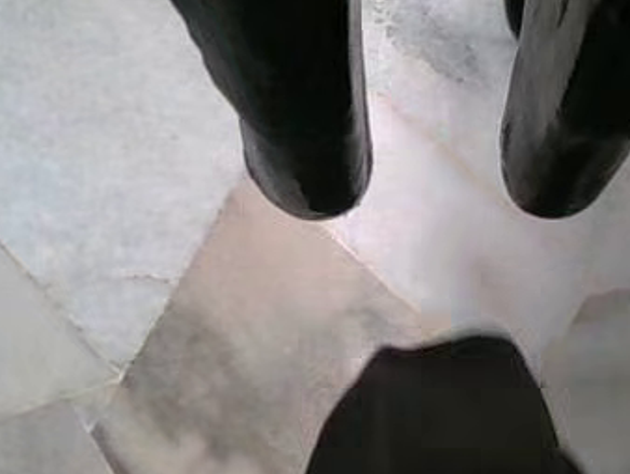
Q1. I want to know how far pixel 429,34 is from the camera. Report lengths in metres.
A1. 0.606 m.

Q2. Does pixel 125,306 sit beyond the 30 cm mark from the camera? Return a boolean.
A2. True

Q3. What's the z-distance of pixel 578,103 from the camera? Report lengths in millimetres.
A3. 69 mm.

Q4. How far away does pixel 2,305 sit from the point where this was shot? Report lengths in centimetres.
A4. 70.9 cm.

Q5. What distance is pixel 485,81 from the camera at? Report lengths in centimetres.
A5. 60.0 cm.

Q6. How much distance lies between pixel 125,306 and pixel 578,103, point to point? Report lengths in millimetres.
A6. 648 mm.

